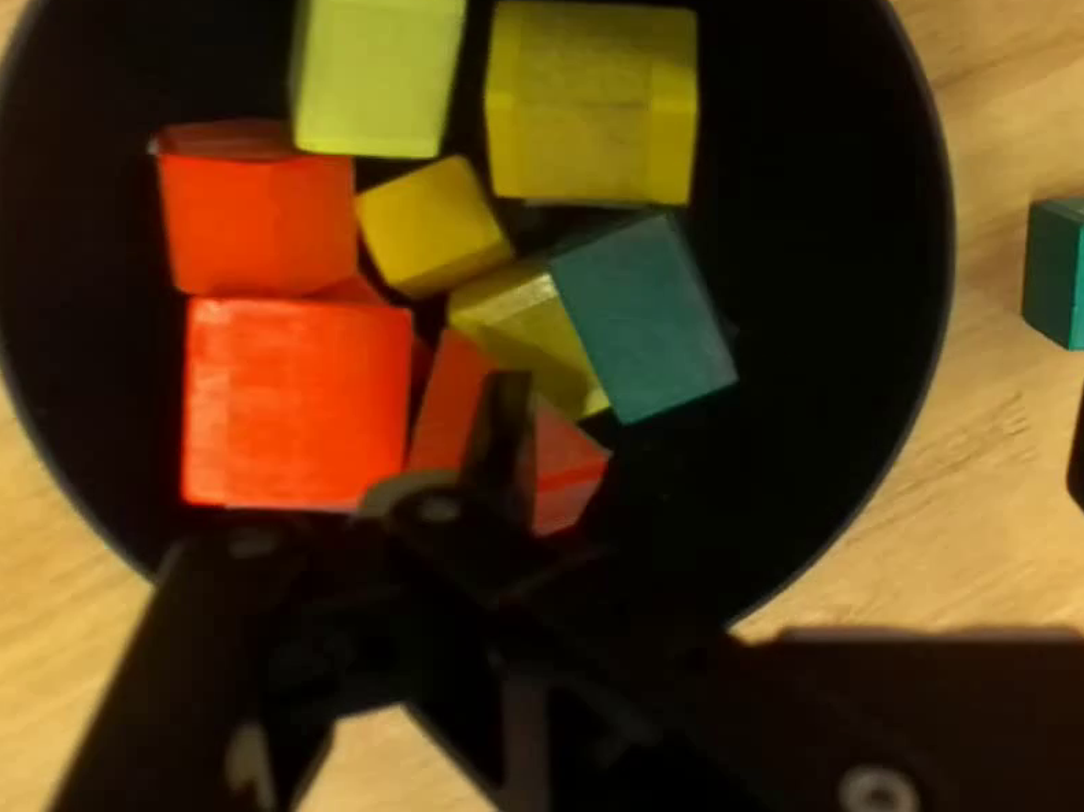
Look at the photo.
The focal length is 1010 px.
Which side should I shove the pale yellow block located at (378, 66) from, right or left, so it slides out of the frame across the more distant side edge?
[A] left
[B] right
[A]

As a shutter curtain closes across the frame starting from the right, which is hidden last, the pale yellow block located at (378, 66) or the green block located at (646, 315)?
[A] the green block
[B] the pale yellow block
[B]

